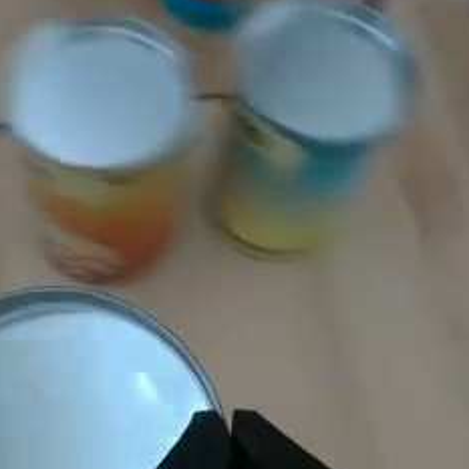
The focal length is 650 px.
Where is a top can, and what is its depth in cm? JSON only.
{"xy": [329, 65], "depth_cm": 24.4}
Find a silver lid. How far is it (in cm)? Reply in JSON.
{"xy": [97, 95], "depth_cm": 23.0}
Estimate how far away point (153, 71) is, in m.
0.236
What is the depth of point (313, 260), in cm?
36.7
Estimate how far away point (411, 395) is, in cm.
34.5
